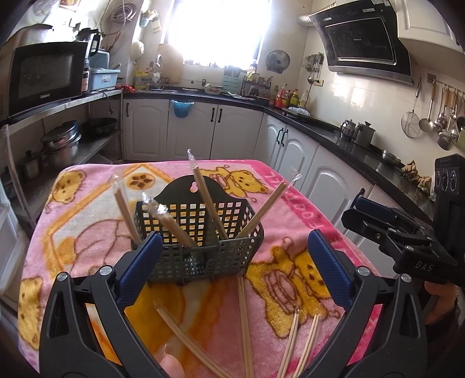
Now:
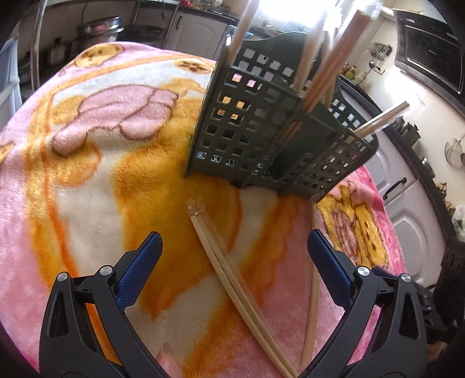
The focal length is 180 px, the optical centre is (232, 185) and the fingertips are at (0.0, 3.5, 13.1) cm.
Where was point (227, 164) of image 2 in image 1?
[168, 277]
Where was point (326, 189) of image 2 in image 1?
[244, 266]
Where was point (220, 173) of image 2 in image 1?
[168, 280]
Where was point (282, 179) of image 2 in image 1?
[206, 273]
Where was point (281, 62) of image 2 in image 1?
[175, 203]
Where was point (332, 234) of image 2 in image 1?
[264, 293]
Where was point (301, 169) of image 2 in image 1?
[212, 267]
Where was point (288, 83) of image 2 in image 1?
[187, 212]
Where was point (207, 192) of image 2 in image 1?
[163, 294]
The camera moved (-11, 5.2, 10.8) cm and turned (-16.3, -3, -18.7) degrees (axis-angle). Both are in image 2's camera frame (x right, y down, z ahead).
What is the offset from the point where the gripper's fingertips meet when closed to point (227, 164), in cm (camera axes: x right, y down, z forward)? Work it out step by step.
In image 1: (168, 277)
Lens distortion: too large to triangulate
Estimated depth ≈ 16.3 cm
Right of the camera = (x - centre x) * depth / focal length = (227 - 232) * 16.3 / 180 = -0.5 cm
Down from the camera = (y - centre y) * depth / focal length = (164 - 185) * 16.3 / 180 = -1.9 cm
Offset = (right, down, depth) - fingertips = (-0.5, -1.9, 16.3) - (0.0, 3.5, 13.1) = (-0.5, -5.4, 3.2) cm
Would the fingertips close on that exact spot? no
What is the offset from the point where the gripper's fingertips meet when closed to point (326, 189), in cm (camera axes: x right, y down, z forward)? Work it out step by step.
In image 1: (244, 266)
Lens distortion: too large to triangulate
Estimated depth ≈ 20.1 cm
Right of the camera ≈ 11.7 cm
Down from the camera ≈ 0.4 cm
Offset = (right, down, depth) - fingertips = (11.7, 0.4, 20.1) - (0.0, 3.5, 13.1) = (11.7, -3.1, 7.0) cm
Would the fingertips close on that exact spot? no
